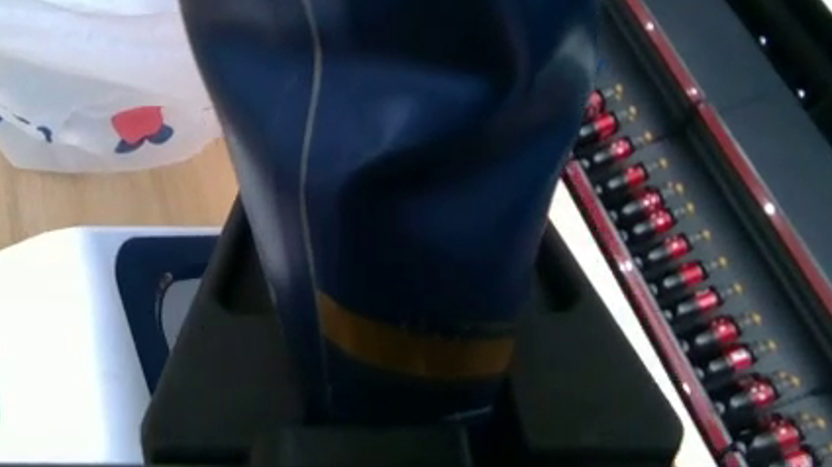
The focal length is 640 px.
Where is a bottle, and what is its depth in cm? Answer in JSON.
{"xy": [736, 360], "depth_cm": 205.6}
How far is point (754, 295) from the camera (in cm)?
210.5
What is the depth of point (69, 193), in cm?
23.1
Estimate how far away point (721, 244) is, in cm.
214.8
